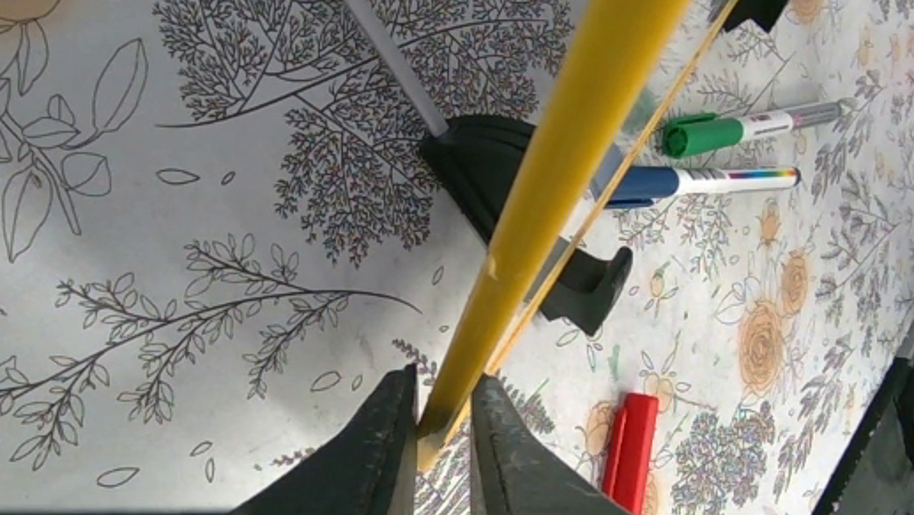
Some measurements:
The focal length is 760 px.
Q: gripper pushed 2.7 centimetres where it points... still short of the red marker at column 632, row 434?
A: yes
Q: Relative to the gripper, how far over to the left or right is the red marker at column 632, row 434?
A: It comes to 6 centimetres right.
